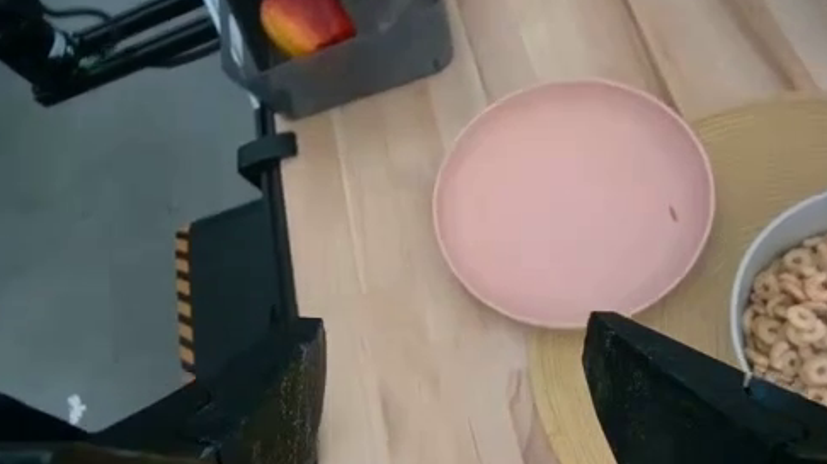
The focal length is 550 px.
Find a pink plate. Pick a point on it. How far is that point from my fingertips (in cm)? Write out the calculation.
Where the fingertips would meet: pixel (462, 326), depth: about 10.9 cm
Pink plate: pixel (574, 198), depth: about 42.4 cm
Ahead = object depth - fingertip depth = 42.4 - 10.9 = 31.5 cm
Right of the fingertips: about 11.7 cm
Down from the fingertips: about -4.5 cm
Straight-line distance = sqrt(ahead^2 + right^2 + down^2) = sqrt(31.5^2 + 11.7^2 + (-4.5)^2) = 33.9 cm
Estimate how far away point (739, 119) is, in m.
0.409
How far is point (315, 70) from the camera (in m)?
0.469
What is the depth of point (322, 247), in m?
0.472
